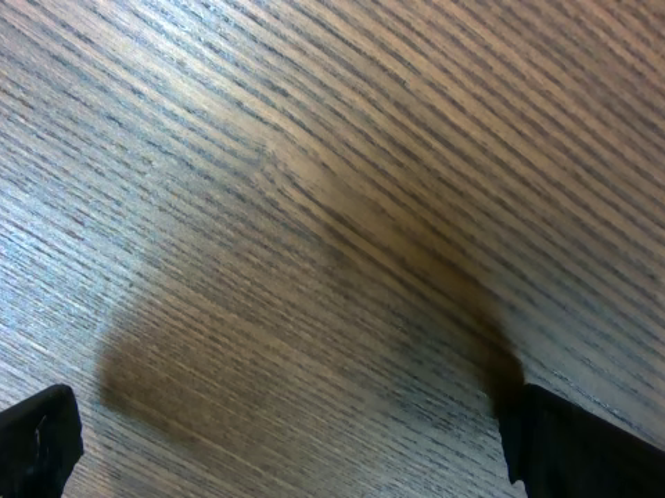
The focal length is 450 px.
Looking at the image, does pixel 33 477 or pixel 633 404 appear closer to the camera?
pixel 33 477

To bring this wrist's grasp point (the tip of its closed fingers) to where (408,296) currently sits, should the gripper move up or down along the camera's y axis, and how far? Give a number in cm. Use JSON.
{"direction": "up", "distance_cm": 2.4}

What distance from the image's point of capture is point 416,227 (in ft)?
0.301

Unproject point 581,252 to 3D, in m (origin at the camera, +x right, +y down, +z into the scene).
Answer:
(0.050, 0.001, 0.094)

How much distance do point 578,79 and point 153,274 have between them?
0.302ft

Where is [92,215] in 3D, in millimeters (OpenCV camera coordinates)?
(-50, -7, 90)

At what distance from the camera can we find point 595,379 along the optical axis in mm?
101

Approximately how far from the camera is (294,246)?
0.093m

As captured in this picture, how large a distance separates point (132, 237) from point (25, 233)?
0.077 ft

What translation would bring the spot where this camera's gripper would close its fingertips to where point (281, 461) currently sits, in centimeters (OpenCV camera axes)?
(-0.4, 1.6, 1.0)

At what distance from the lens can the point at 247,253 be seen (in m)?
0.093

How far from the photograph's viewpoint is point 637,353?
9.9 cm

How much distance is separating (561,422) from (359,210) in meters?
0.053

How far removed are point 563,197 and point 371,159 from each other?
38 millimetres

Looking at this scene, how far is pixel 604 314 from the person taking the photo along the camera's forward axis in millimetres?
97

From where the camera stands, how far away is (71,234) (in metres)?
0.091

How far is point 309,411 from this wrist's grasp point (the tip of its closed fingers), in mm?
8

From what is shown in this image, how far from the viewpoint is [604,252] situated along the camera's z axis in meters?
0.094

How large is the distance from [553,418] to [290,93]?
3.07 inches

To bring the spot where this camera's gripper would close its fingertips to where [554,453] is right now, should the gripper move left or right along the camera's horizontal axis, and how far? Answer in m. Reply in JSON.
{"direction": "right", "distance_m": 0.048}

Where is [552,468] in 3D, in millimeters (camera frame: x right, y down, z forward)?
(41, 41, 86)

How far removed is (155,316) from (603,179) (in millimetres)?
96

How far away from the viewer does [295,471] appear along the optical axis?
0.346 feet

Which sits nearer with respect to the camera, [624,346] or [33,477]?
[33,477]
